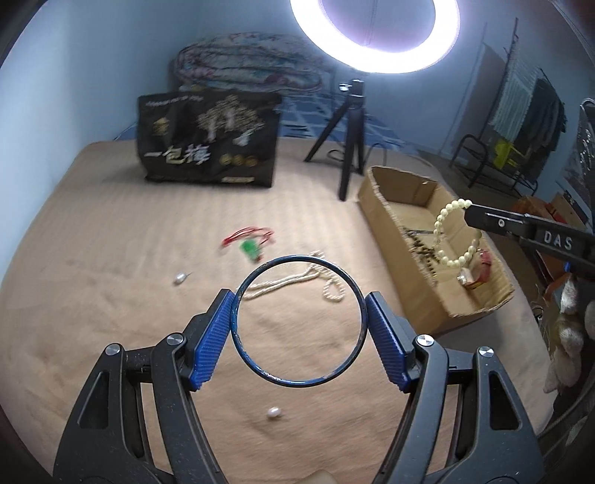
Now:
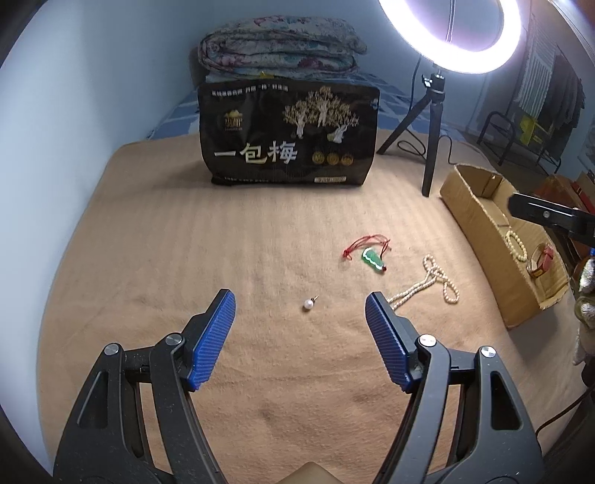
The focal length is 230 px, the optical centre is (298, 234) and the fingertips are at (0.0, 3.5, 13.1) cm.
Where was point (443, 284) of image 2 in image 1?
[326, 281]
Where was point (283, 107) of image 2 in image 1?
[197, 115]
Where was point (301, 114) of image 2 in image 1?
[211, 121]
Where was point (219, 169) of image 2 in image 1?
[150, 168]
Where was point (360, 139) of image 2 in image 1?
[263, 142]
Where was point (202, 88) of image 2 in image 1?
[141, 99]
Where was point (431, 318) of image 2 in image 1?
[300, 311]
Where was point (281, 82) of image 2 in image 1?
[202, 93]
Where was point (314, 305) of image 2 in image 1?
[185, 280]
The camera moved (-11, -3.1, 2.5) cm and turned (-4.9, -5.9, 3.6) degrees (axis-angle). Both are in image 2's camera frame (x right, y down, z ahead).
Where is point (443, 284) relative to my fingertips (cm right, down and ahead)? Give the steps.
In image 1: (326, 281)
Lens distortion: too large to triangulate
Depth by eye ~ 22.6 cm
Right of the camera ~ 17.1 cm
Down from the camera ~ 5.9 cm
From the fingertips = (right, down, depth) - fingertips = (17.1, 5.9, 22.6) - (0.0, 3.5, 13.1) = (17.1, 2.4, 9.5) cm
Would closing now pinch that exact spot? no
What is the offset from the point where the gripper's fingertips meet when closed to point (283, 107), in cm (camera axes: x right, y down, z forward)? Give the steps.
In image 1: (197, 115)
Lens distortion: too large to triangulate
Depth by eye ~ 25.3 cm
Right of the camera ~ -1.9 cm
Down from the camera ~ -15.7 cm
From the fingertips = (right, down, depth) - fingertips = (-1.9, -15.7, 25.3) - (0.0, 3.5, 13.1) = (-1.9, -19.2, 12.2) cm
Would closing now pinch that exact spot? no
